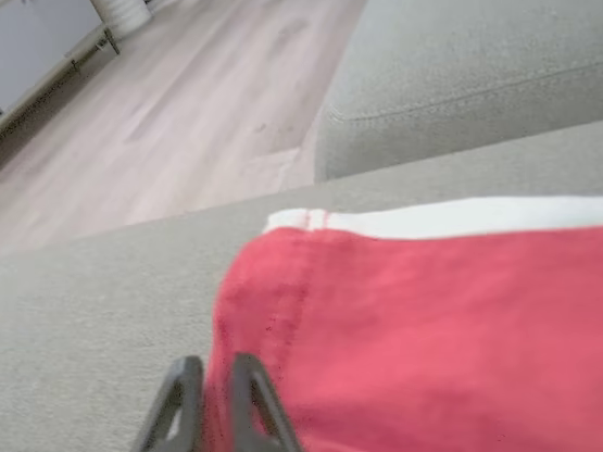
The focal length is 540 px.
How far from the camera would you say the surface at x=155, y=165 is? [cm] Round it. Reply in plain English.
Relative to the camera, the surface at x=155, y=165 sits at a depth of 150 centimetres.
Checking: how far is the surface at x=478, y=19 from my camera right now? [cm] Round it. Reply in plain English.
The surface at x=478, y=19 has a depth from the camera of 46 centimetres.
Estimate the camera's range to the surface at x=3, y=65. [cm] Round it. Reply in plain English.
The z-distance from the camera to the surface at x=3, y=65 is 220 centimetres.
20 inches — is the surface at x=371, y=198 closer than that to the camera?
Yes
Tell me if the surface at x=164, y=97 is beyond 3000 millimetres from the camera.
No
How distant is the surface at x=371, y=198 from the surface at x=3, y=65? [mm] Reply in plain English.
The distance from the surface at x=3, y=65 to the surface at x=371, y=198 is 2388 millimetres.
